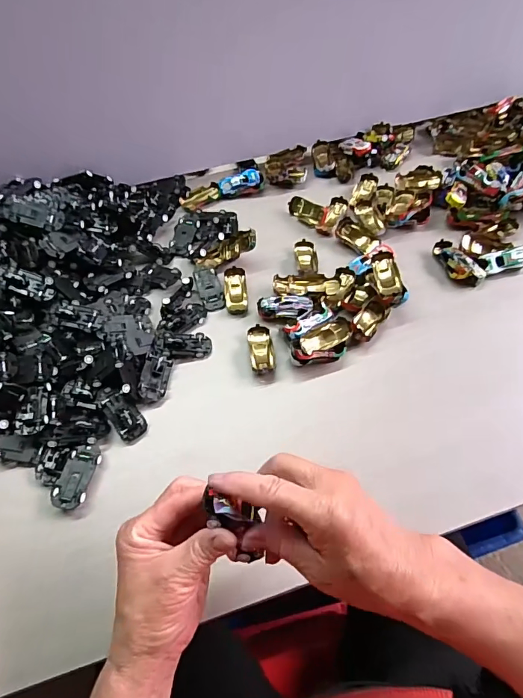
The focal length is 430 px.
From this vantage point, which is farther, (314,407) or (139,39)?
(139,39)

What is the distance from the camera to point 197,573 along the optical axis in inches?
10.93

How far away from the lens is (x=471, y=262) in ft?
1.775

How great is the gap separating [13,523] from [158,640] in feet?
0.726

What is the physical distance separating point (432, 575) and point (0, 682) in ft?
1.139

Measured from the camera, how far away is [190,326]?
52.2 centimetres

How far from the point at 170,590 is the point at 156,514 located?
0.048 m

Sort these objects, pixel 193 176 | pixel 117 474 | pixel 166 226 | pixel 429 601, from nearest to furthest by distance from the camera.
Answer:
pixel 429 601, pixel 117 474, pixel 166 226, pixel 193 176

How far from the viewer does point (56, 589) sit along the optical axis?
0.380m

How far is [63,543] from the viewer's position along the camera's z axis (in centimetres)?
39.9

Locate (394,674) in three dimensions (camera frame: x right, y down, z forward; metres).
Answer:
(0.147, 0.359, 0.470)

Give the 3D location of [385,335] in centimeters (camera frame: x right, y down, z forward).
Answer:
(14.9, -1.6, 51.2)

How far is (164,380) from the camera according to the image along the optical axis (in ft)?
1.579

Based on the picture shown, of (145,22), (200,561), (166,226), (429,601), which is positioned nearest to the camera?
(429,601)

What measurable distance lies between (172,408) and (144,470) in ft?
0.234

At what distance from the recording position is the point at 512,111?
2.380ft

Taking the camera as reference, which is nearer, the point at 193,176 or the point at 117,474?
the point at 117,474

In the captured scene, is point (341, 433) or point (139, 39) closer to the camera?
point (341, 433)

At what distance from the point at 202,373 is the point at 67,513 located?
0.635 ft

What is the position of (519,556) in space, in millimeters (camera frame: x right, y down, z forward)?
(614, 493, 1014)

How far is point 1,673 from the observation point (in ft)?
1.126

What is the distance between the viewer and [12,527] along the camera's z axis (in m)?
0.405

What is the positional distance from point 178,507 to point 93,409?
0.208 metres
